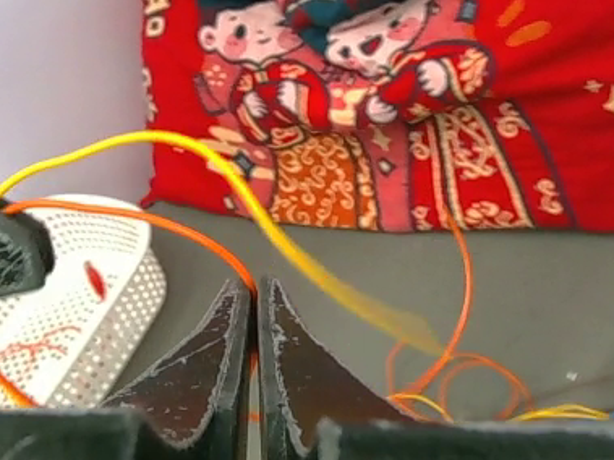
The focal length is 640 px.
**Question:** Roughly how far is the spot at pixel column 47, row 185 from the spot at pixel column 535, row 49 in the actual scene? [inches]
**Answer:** approximately 22.7 in

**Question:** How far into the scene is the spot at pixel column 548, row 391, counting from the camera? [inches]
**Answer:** approximately 18.6 in

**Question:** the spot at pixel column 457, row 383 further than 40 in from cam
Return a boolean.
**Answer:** false

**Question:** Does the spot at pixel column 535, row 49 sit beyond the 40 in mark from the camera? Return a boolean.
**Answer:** false

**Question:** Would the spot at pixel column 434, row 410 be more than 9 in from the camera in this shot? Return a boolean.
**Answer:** true

